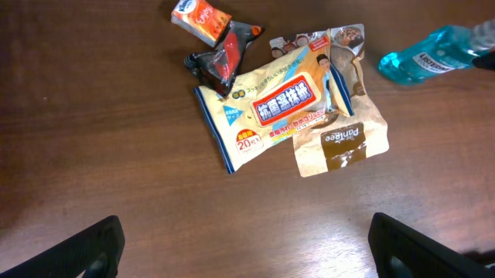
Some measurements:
<question>What's the straight-line gap from fingertip to the small orange packet near (196, 16)? Use cm.</question>
<answer>34.2 cm</answer>
<question>How far does the TCP still need to travel forward to reach the level of the blue mouthwash bottle near (456, 43)? Use cm.</question>
<answer>27.9 cm</answer>
<question>Need to align with the blue mouthwash bottle near (456, 43): what's my horizontal and vertical correction? Use cm.</question>
<answer>27.5 cm right and 4.2 cm up</answer>
